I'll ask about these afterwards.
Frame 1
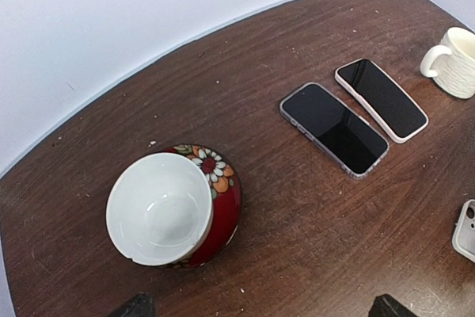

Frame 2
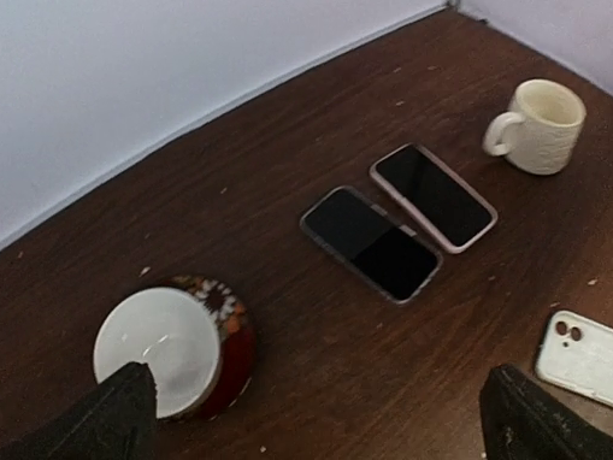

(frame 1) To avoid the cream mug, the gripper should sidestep left.
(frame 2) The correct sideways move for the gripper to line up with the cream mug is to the right.
